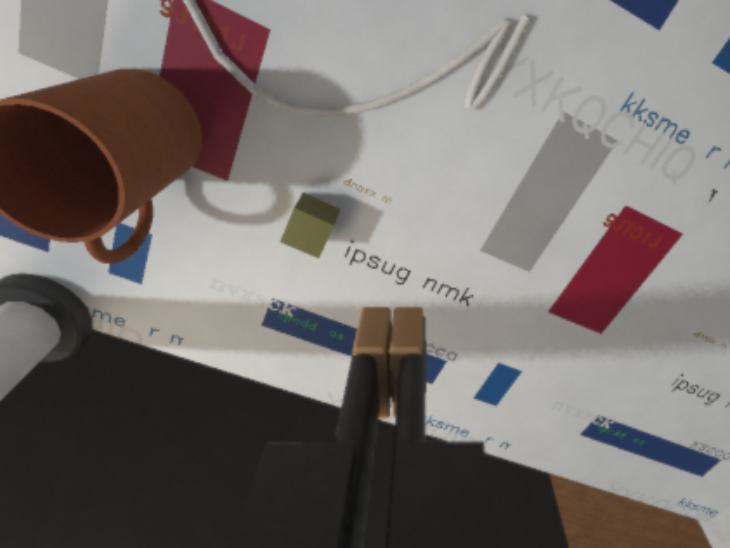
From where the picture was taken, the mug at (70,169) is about 37 cm away.
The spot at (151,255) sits 46 cm from the camera.
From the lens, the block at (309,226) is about 39 cm away.
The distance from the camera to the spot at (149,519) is 68 cm.
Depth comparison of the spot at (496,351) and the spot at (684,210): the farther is the spot at (496,351).
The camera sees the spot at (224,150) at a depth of 40 cm.
